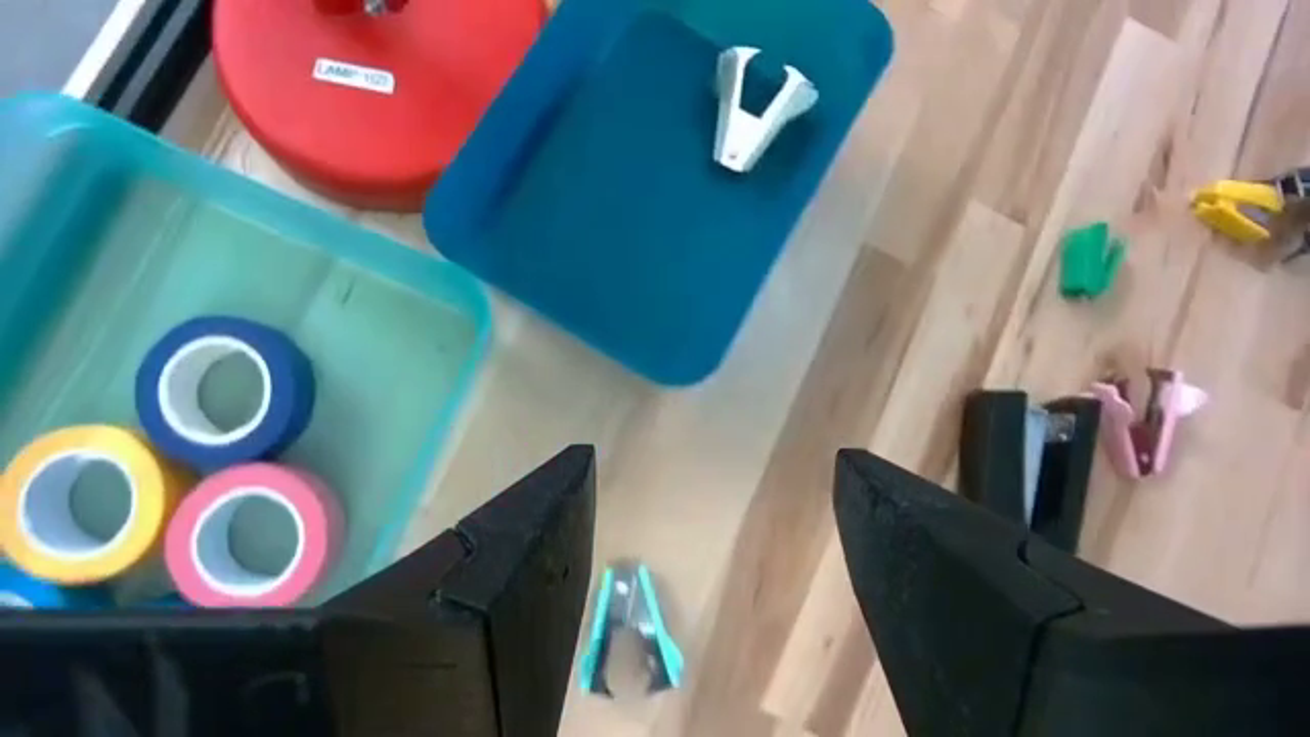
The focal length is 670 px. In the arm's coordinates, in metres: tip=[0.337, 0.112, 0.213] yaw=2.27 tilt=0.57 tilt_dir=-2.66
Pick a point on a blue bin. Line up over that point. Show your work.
Blue bin: pixel (615, 226)
Going straight down, the gripper lands at: (624, 504)
Offset right in the picture ≈ -0.006 m
Offset up in the picture ≈ 0.132 m
Picture right, in the arm's axes = (cos(yaw), sin(yaw)) = (cos(2.27), sin(2.27)) = (-0.644, 0.765)
Picture up, in the arm's axes = (-sin(yaw), cos(yaw)) = (-0.765, -0.644)
Move = offset right × picture right + offset up × picture up = -0.006 × (-0.644, 0.765) + 0.132 × (-0.765, -0.644) = (-0.097, -0.090) m
New position = tip + move = (0.337, 0.112) + (-0.097, -0.090) = (0.240, 0.022) m
Distance to move = √((-0.097)² + (-0.090)²) = 0.132 m
Lined up already (within 0.02 m)? 0.132 ≥ 0.02, so no
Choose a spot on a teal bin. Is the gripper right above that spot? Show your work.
Teal bin: pixel (420, 308)
Going straight down, the gripper lands at: (624, 504)
Offset right in the picture ≈ -0.096 m
Offset up in the picture ≈ 0.090 m
Picture right, in the arm's axes = (cos(yaw), sin(yaw)) = (cos(2.27), sin(2.27)) = (-0.644, 0.765)
Picture up, in the arm's axes = (-sin(yaw), cos(yaw)) = (-0.765, -0.644)
Move = offset right × picture right + offset up × picture up = -0.096 × (-0.644, 0.765) + 0.090 × (-0.765, -0.644) = (-0.007, -0.131) m
New position = tip + move = (0.337, 0.112) + (-0.007, -0.131) = (0.330, -0.019) m
Distance to move = √((-0.007)² + (-0.131)²) = 0.131 m
Lined up (within 0.02 m)? 0.131 ≥ 0.02, so no
